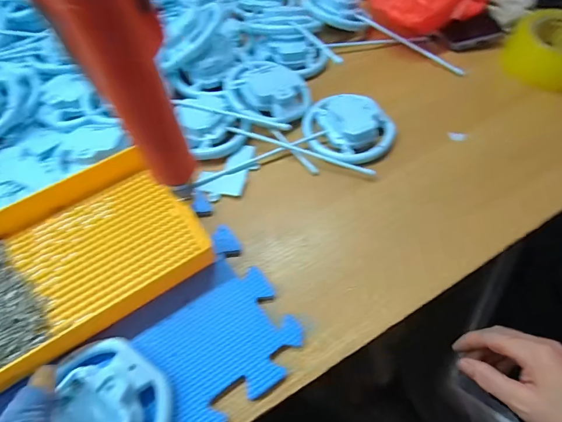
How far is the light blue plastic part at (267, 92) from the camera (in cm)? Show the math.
Edges: (224, 80), (311, 103)
Physical size ~ 11.0 cm
Size in the image = sqrt((311 - 224)**2 + (103 - 80)**2) = 90 px
Focal length ~ 350 px
Depth = focal length * physical size / size in the image = 350 * 11.0 / 90 = 42.8 cm
